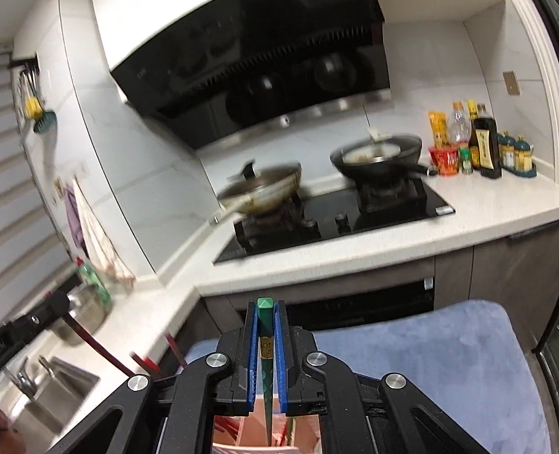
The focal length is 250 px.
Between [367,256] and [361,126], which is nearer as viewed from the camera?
[367,256]

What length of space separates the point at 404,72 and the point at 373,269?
85.7 centimetres

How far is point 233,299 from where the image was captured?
0.73 metres

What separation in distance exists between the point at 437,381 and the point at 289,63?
0.98m

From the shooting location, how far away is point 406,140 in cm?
72.8

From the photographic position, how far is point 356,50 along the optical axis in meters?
0.70

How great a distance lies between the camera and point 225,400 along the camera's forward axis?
0.06 metres

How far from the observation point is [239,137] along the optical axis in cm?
103.9

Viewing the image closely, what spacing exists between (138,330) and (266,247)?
0.46m

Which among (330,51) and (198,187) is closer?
(330,51)

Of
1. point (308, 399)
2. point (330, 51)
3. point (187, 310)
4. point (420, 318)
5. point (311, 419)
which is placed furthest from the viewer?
point (330, 51)

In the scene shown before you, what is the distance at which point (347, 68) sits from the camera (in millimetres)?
772

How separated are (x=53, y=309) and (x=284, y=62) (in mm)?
931

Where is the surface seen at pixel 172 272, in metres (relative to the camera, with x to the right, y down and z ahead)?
(-0.372, 0.153, 0.817)

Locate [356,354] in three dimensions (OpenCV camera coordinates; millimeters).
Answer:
(138, 222, 393)

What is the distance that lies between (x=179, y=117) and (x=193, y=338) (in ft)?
2.76

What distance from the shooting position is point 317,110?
932 millimetres

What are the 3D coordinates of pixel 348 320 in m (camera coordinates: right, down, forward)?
(0.202, 0.268, 0.685)

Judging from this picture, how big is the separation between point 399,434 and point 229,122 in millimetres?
1075

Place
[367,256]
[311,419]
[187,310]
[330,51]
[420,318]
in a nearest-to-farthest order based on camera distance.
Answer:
[311,419]
[420,318]
[367,256]
[187,310]
[330,51]

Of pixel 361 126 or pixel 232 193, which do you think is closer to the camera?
pixel 232 193

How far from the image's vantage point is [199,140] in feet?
3.41

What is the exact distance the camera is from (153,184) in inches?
33.18
